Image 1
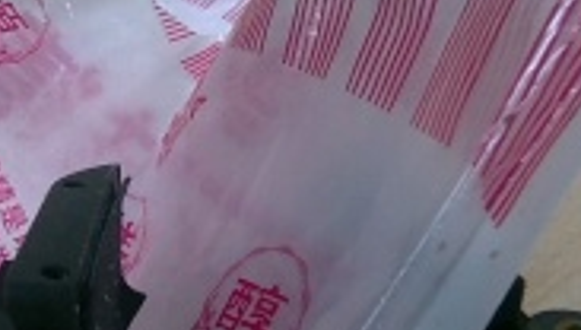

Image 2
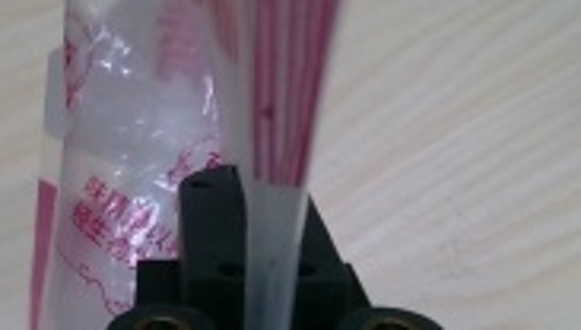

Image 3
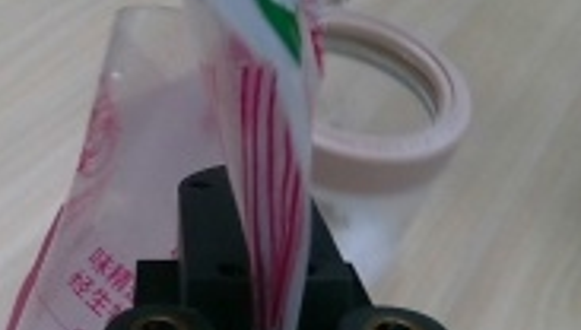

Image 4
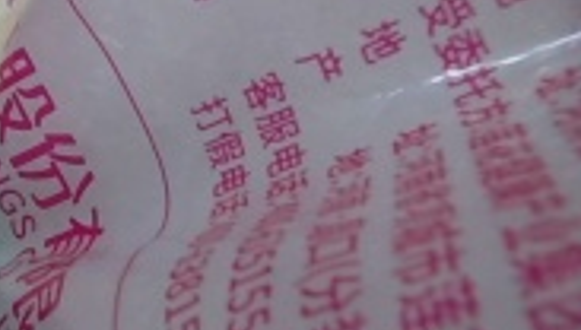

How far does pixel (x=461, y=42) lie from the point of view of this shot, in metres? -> 0.071
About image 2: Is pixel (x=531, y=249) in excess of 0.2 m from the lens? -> yes
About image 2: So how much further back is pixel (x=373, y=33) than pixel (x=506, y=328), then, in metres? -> 0.089
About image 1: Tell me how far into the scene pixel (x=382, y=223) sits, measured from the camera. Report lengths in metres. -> 0.076
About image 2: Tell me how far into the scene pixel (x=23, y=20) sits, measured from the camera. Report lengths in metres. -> 0.335
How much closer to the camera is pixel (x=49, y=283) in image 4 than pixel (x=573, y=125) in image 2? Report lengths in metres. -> 0.242
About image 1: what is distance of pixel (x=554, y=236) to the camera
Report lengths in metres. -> 0.122
